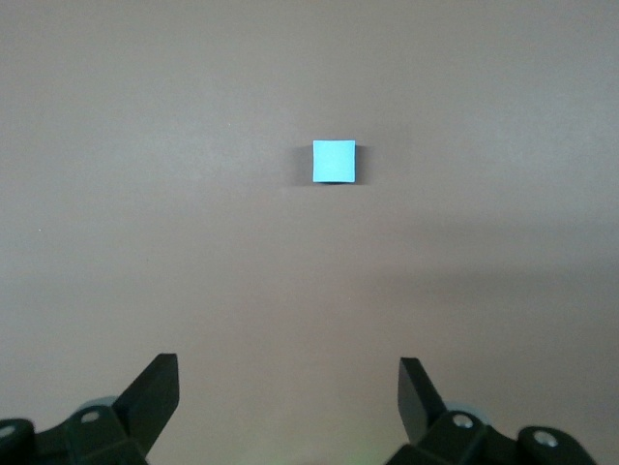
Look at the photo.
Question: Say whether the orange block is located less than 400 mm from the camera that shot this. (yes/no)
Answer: I can't see the orange block here.

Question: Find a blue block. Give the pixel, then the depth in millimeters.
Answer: (333, 162), 543 mm

